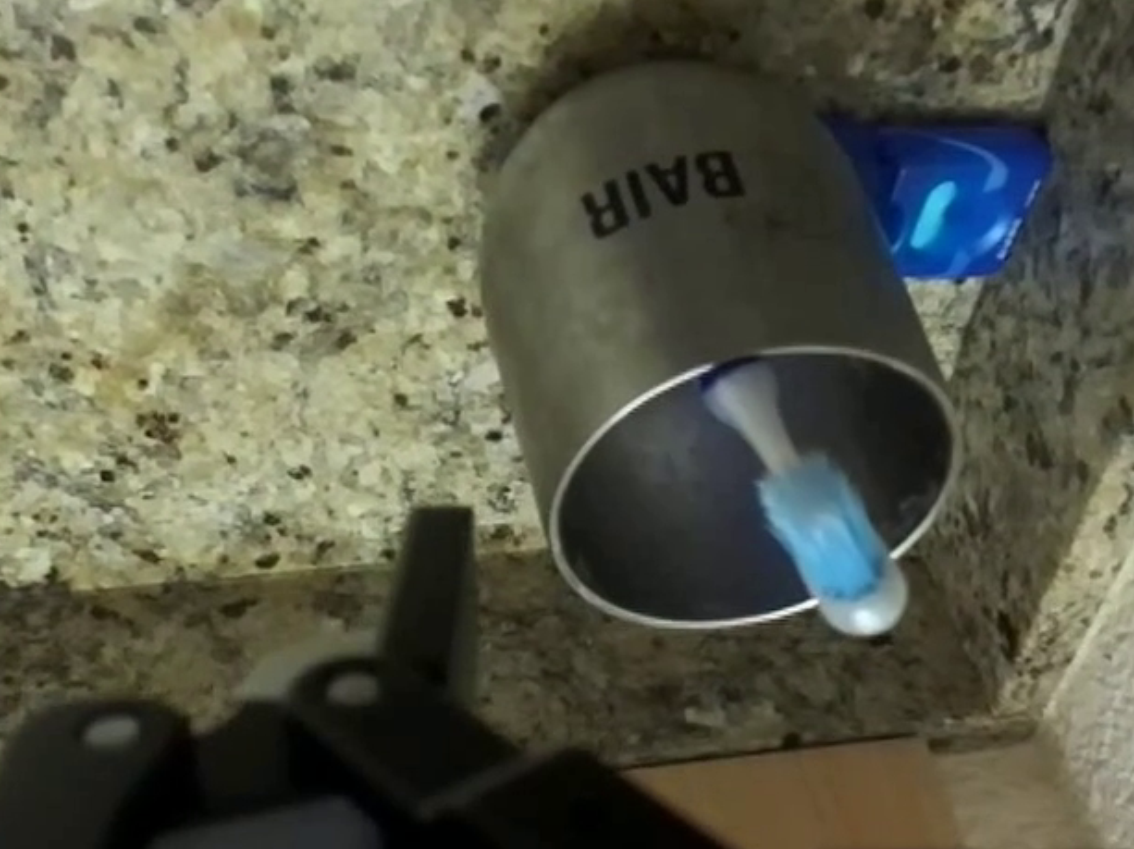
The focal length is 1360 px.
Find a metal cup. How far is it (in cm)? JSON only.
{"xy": [690, 221], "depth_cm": 24.4}
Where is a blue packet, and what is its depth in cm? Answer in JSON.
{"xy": [959, 200], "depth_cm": 32.2}
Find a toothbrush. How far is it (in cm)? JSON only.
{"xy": [814, 526], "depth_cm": 15.8}
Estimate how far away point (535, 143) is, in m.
0.29
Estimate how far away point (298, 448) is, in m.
0.38
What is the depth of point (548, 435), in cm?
25.0
